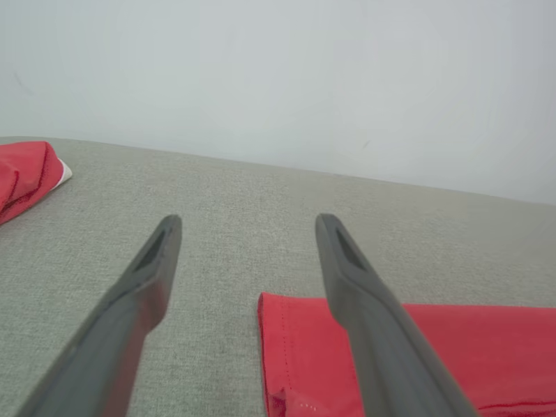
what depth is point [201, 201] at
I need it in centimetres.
32.1 centimetres
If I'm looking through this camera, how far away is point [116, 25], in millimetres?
466 millimetres
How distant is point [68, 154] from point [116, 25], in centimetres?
23.0 centimetres
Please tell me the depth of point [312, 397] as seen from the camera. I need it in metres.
0.182 metres
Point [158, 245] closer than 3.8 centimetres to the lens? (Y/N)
N
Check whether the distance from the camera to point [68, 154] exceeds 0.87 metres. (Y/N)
N
